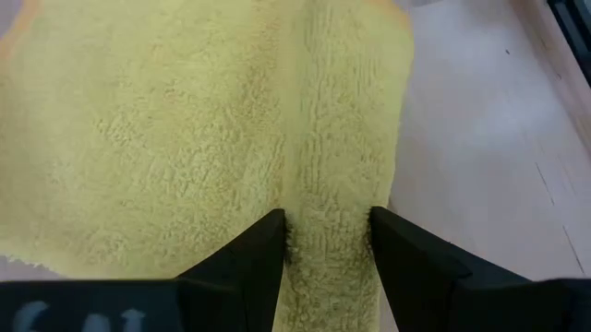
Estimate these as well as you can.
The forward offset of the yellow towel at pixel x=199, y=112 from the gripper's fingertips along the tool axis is 0.04m.
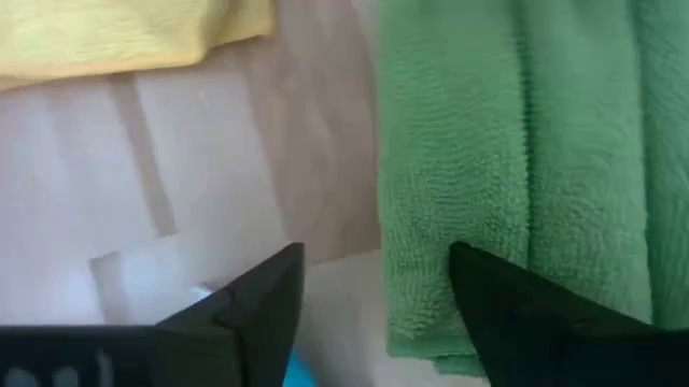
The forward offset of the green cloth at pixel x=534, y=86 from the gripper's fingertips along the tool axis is 0.01m.
